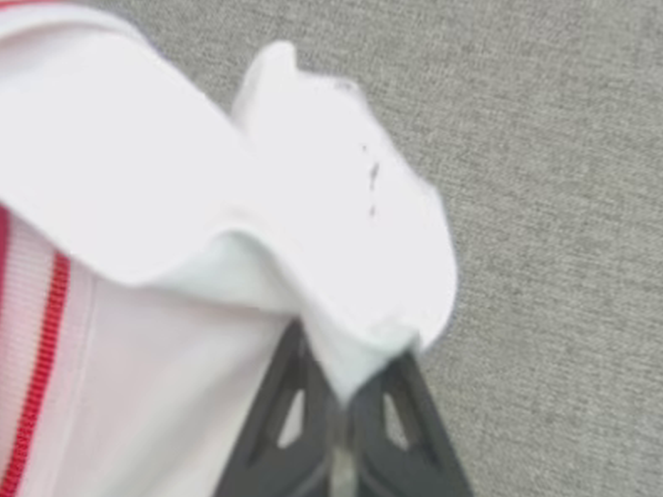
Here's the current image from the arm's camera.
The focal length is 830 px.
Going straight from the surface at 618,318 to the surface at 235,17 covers 123 mm.
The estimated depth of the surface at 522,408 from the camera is 181 mm.
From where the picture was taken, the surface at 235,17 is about 219 mm away.
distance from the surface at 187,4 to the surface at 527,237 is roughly 109 mm
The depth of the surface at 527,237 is 196 mm.
